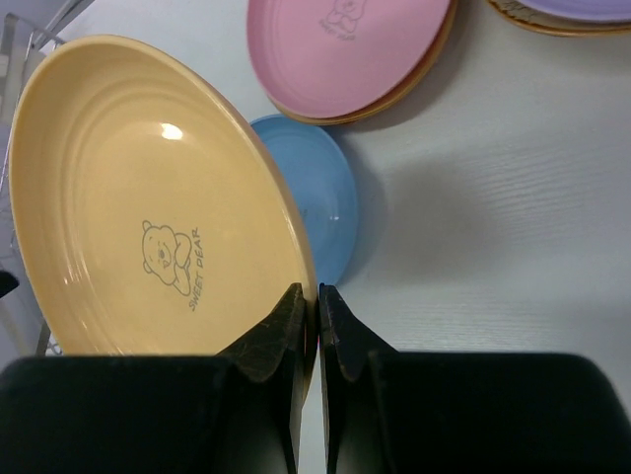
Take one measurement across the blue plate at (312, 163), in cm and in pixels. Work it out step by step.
Real span ≈ 14.7 cm
Edges: (288, 119), (349, 260)
Apparent span = √((349 − 288)² + (260 − 119)²) = 154 px
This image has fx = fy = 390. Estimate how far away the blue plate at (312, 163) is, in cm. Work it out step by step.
Distance from the camera = focal length × real span ÷ apparent span = 390 × 14.7 ÷ 154 = 37.2 cm
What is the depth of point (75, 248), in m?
0.226
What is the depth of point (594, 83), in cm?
25.6
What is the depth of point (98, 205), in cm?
20.8
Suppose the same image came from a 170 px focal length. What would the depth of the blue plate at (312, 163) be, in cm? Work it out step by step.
Distance from the camera = focal length × real span ÷ apparent span = 170 × 14.7 ÷ 154 = 16.2 cm
